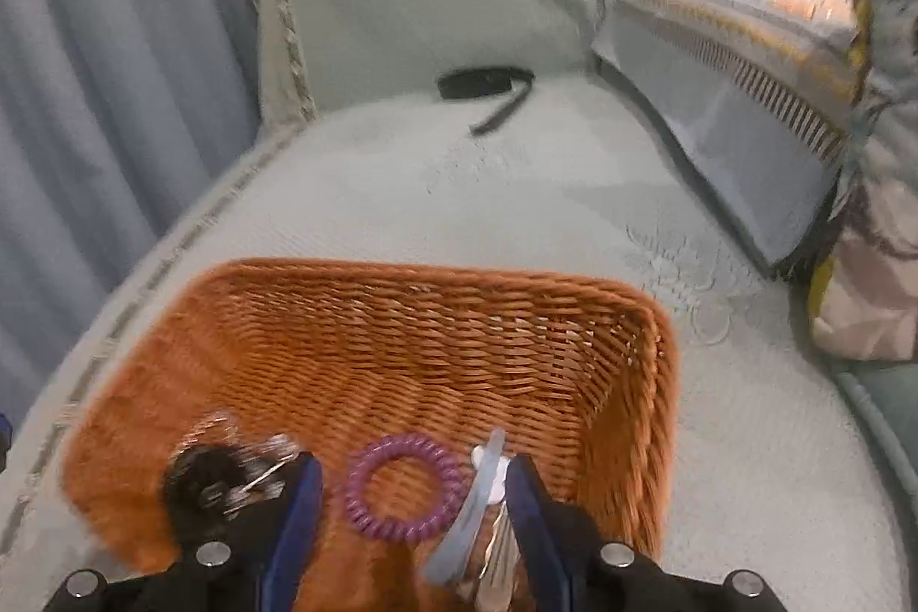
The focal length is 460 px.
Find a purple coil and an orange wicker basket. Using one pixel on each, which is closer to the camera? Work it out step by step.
Purple coil: pixel (408, 444), depth ≈ 20.6 cm
Orange wicker basket: pixel (337, 357), depth ≈ 28.0 cm
Comparison: 20.6 < 28.0
Answer: purple coil
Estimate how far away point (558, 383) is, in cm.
22.2
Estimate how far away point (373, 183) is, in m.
0.505
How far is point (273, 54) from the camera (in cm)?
83.7
